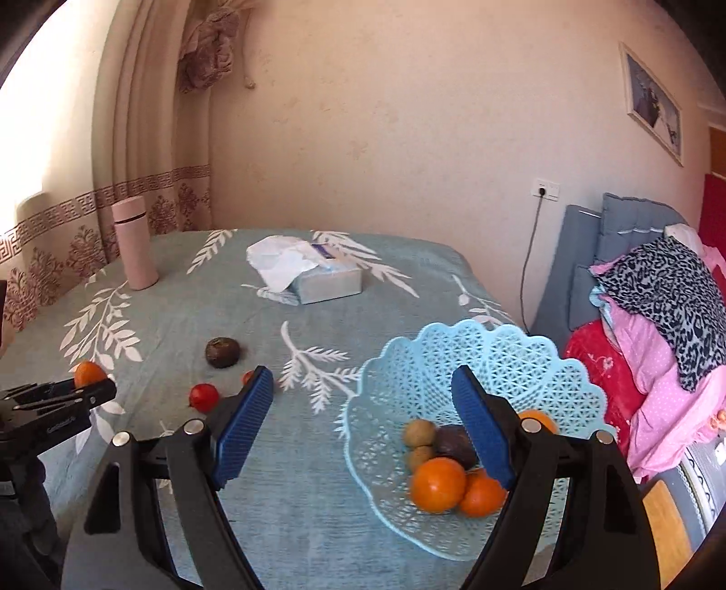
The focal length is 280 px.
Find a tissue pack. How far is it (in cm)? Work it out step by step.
Location: (336, 279)
Endpoints: (319, 301), (341, 258)
Size in the image = √((341 - 319)² + (301 - 258)²) = 48 px
Actual size ≈ 6.9 cm
Depth = focal length × actual size / size in the image = 280 × 6.9 / 48 = 40.2 cm
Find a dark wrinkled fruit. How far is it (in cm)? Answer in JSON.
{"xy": [223, 353], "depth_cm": 26.5}
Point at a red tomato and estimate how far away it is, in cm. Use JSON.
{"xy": [203, 396], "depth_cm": 20.9}
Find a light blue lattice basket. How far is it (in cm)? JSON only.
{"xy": [407, 384], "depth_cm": 24.2}
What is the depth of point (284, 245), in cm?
40.4
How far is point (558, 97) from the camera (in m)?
0.827
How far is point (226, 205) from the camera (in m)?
1.063
